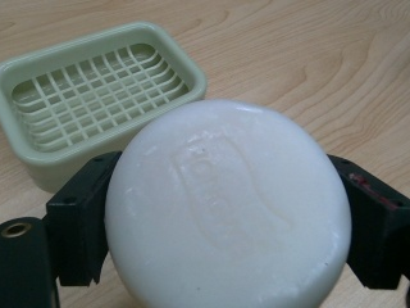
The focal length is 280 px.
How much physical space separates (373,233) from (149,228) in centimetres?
5.6

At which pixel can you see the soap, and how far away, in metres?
[228, 205], 0.067 metres

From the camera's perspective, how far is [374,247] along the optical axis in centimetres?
7.1

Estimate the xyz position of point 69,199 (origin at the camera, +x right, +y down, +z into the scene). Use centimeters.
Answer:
(-3.3, 1.1, 6.6)

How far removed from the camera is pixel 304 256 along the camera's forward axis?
63mm

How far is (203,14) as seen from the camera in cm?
27.1

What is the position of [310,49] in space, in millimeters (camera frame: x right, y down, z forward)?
(101, -100, 270)

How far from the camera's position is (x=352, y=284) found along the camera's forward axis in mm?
164

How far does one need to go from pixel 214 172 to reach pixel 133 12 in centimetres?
24.2

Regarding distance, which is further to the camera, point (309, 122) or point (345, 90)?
point (345, 90)

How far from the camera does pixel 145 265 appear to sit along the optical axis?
62mm

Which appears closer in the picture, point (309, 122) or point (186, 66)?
point (186, 66)

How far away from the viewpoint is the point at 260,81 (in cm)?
23.7

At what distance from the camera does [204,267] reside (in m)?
0.061

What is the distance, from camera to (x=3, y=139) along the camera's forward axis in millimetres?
171

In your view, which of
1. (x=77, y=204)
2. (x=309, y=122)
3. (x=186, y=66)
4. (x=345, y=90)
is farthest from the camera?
(x=345, y=90)

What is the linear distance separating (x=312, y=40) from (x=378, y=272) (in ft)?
0.849

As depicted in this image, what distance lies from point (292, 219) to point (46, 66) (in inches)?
7.09
